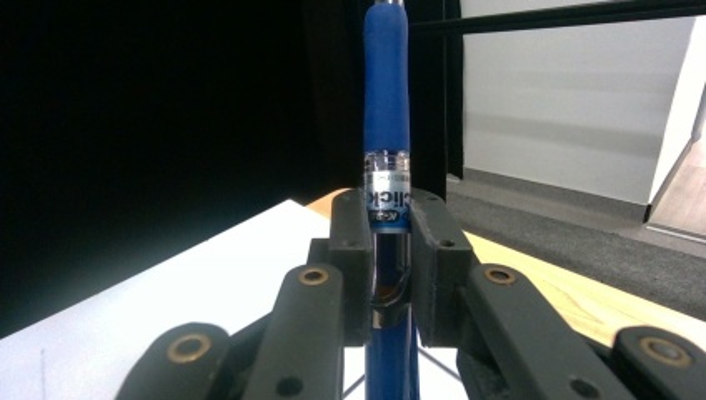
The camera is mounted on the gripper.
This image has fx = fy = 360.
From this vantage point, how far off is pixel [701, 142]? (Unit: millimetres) 1814 mm
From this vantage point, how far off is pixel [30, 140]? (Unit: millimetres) 776 mm
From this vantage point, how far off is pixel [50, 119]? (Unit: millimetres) 791 mm
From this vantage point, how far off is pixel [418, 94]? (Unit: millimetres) 1208 mm
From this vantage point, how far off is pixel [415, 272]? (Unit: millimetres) 85 mm
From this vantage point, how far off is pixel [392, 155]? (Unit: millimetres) 91 mm
